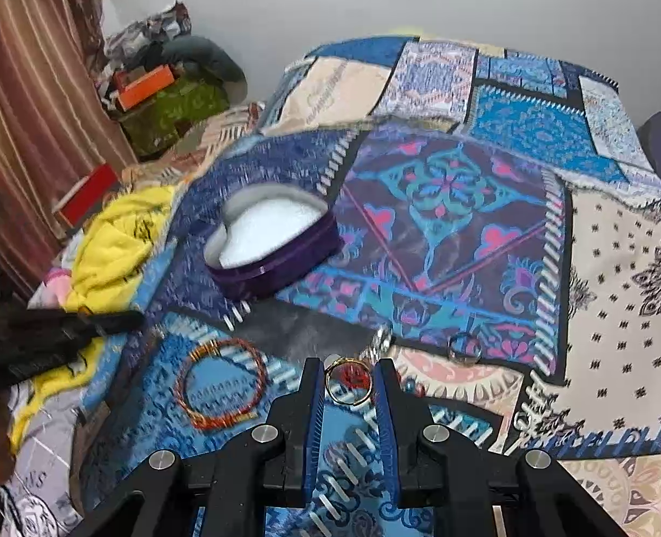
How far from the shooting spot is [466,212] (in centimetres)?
23.4

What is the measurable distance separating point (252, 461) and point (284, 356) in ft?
0.438

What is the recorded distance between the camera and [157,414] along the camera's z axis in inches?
7.05

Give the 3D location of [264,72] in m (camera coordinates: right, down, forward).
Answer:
(-0.347, -1.022, 1.507)

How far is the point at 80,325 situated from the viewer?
16.8cm

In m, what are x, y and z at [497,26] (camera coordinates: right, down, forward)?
(0.650, -0.987, 0.950)

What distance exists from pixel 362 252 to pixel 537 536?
21.9 centimetres

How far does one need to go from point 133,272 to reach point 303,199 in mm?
354

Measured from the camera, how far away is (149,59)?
1.189 meters

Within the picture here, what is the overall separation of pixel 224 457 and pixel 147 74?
1708 mm

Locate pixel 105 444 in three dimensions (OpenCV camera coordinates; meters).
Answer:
(-0.165, 0.123, 0.176)

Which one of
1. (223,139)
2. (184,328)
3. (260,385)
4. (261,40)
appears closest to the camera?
(260,385)

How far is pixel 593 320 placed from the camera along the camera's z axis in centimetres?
16.8

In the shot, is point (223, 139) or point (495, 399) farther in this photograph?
point (223, 139)

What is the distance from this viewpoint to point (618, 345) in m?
0.142

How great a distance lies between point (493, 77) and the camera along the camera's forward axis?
52.2 centimetres

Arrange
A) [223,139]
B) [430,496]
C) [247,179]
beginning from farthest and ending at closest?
[223,139] > [247,179] > [430,496]

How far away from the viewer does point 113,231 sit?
485 mm

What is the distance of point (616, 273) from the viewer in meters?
0.179

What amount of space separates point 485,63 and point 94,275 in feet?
2.734

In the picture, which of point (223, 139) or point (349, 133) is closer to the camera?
point (349, 133)

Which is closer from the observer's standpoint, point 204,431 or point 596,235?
point 204,431

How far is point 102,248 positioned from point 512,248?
1.882ft
